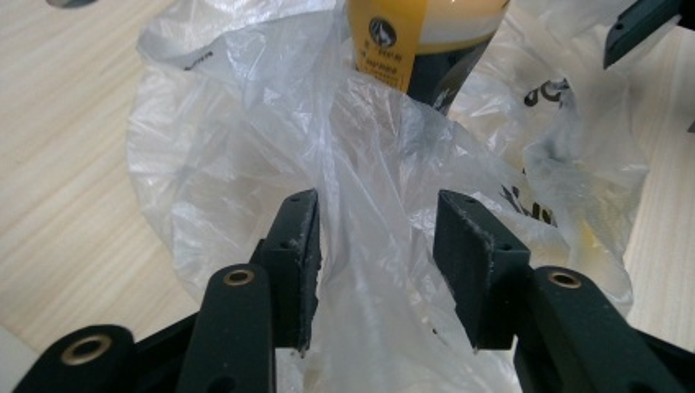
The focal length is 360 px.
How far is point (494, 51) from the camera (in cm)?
26.2
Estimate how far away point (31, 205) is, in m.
0.206
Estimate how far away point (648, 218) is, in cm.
22.4
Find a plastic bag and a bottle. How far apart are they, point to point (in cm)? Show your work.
Plastic bag: pixel (556, 149), depth ≈ 22.0 cm
Bottle: pixel (420, 38), depth ≈ 11.6 cm
Gap in the image plane ≈ 10.9 cm
Depth gap = 22.0 − 11.6 = 10.4 cm
Distance = √(gap in the image plane² + depth gap²) = √(10.9² + 10.4²) = 15.1 cm
